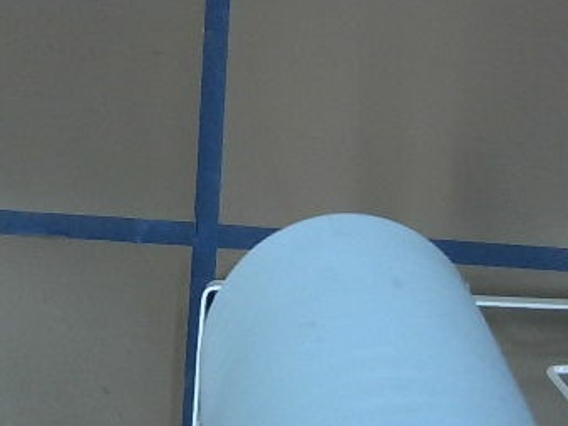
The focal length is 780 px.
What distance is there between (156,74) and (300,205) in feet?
0.26

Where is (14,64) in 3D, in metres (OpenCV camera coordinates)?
(-0.108, -0.059, 0.314)

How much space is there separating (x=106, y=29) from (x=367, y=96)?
0.357ft

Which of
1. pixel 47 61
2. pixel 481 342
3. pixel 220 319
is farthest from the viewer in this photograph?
pixel 47 61

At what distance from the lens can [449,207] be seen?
323 mm

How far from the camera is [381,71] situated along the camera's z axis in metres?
0.32

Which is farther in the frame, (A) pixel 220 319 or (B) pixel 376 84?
(B) pixel 376 84

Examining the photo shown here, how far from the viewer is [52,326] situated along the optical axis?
323 mm

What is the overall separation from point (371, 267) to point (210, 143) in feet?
0.57

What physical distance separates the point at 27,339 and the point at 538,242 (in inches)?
8.47

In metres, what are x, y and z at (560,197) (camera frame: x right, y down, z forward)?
(0.116, -0.007, 0.324)

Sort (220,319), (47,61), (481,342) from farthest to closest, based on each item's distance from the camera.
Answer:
(47,61) → (220,319) → (481,342)

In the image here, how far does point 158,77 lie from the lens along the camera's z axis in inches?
12.44

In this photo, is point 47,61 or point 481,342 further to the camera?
point 47,61

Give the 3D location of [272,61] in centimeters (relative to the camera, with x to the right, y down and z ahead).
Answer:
(-0.5, -6.2, 31.7)

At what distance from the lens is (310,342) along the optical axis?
5.42 inches

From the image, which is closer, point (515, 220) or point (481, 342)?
point (481, 342)

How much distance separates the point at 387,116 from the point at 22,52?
0.15 metres

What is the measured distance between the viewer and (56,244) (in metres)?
0.32

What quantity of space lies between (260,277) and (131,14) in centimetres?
18.4

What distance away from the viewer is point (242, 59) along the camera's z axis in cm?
31.6

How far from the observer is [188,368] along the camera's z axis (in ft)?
1.07

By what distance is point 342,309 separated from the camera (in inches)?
5.66
